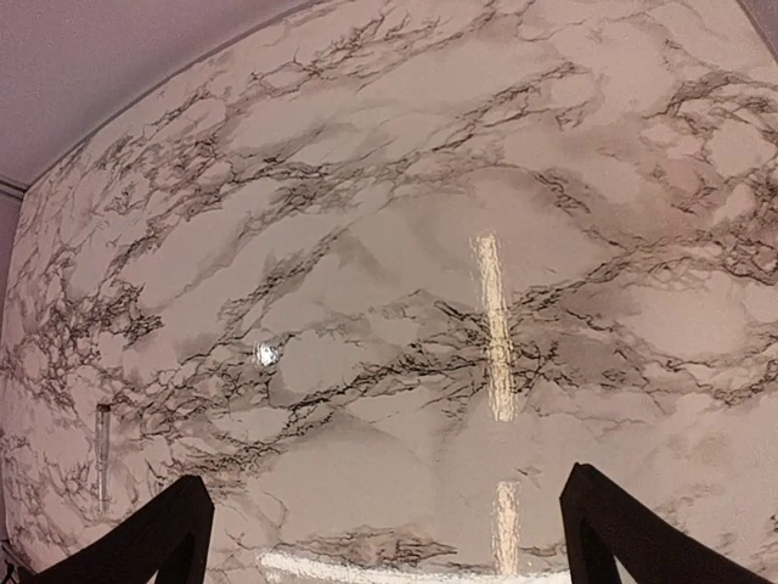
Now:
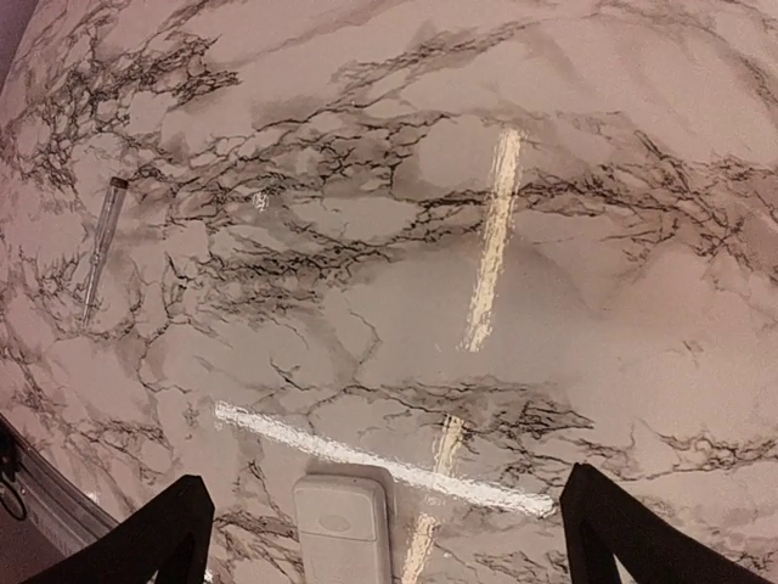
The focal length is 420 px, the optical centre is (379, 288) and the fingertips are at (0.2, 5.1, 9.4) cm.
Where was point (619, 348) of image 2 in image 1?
[459, 488]
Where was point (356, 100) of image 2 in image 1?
[235, 333]
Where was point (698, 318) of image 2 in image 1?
[527, 446]
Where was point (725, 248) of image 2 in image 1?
[541, 377]
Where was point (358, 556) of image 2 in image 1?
out of view
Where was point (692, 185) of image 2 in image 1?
[495, 333]
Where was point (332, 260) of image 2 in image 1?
[245, 457]
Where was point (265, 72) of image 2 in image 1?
[177, 315]
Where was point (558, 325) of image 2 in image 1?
[404, 480]
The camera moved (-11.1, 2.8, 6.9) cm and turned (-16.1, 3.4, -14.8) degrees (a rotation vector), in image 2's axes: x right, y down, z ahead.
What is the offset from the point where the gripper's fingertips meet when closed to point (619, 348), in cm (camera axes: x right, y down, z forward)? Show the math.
In image 1: (459, 488)
Lens distortion: too large to triangulate
Depth ≈ 18.7 cm
Right of the camera ≈ 12.1 cm
Down from the camera ≈ 3.0 cm
From the fingertips = (right, down, depth) - fingertips = (12.1, 3.0, 18.7) - (0.2, 5.1, 9.4) = (11.9, -2.1, 9.3) cm
Between the fingers? no
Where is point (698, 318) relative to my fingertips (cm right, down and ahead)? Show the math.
In image 1: (527, 446)
Lens distortion: too large to triangulate
Depth ≈ 17.4 cm
Right of the camera ≈ 16.6 cm
Down from the camera ≈ 1.5 cm
From the fingertips = (right, down, depth) - fingertips = (16.6, 1.5, 17.4) - (0.2, 5.1, 9.4) = (16.4, -3.6, 8.0) cm
Between the fingers? no
